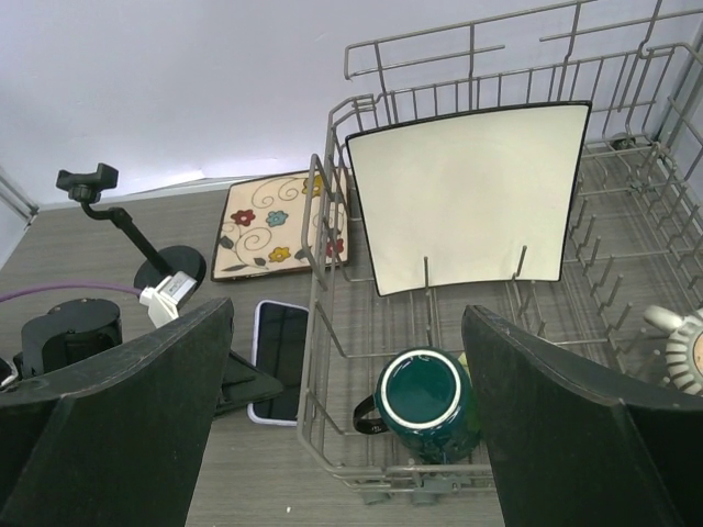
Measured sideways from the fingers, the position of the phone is 88 millimetres to the left.
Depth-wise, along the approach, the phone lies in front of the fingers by 193 millimetres.
